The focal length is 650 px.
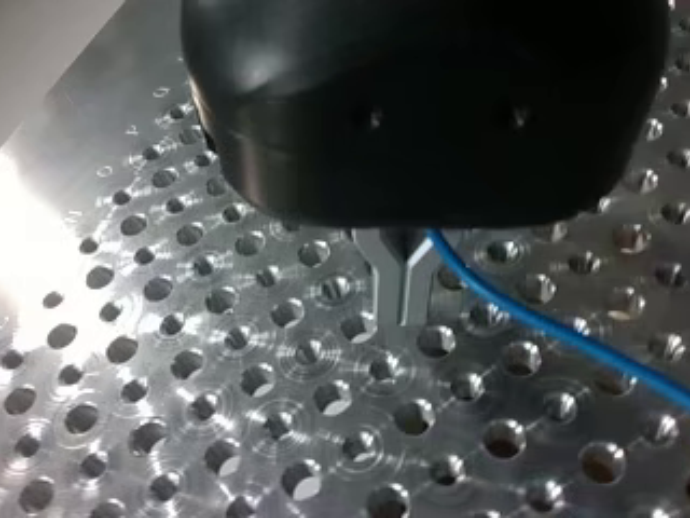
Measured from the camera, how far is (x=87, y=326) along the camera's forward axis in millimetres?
182

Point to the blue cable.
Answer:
[602,352]

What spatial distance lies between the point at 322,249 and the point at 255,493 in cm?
6.9

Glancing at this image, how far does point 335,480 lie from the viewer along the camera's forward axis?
142 mm

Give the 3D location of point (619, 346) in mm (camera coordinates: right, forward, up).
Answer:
(63, 149, -20)

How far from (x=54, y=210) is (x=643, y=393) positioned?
180mm

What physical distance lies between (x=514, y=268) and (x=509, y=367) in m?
0.028

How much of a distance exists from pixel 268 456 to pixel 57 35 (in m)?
0.219

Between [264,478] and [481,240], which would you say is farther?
[481,240]

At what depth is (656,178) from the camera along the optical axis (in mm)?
176

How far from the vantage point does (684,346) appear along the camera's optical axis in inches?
5.74

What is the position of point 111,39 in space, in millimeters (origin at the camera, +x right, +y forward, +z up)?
(-95, 271, 89)

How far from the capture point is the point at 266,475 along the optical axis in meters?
0.146

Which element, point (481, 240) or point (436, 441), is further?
point (481, 240)

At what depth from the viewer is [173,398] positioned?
163mm

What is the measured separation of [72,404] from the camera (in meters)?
0.167

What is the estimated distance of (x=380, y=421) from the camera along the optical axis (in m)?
0.149
